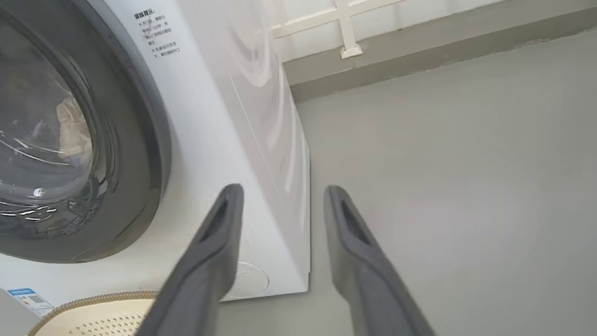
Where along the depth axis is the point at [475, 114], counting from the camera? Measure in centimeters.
That's 80.7 centimeters.
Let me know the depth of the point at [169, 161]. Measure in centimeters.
37.1 centimeters.
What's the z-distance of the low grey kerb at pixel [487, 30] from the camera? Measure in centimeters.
Somewhere near 97.9 centimeters.
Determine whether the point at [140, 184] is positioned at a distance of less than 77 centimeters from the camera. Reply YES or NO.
YES.
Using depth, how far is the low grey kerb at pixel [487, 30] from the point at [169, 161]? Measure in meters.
Around 1.005 meters.
